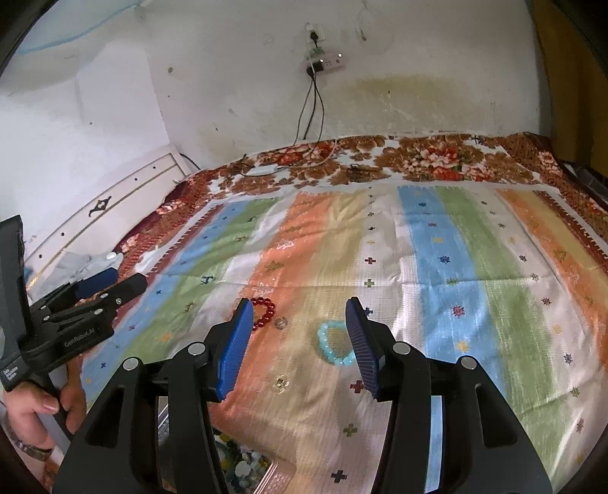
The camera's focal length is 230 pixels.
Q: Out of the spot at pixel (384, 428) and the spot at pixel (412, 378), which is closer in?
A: The spot at pixel (412, 378) is closer to the camera.
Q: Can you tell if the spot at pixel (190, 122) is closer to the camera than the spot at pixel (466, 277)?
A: no
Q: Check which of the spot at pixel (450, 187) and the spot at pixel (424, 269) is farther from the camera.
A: I'd go with the spot at pixel (450, 187).
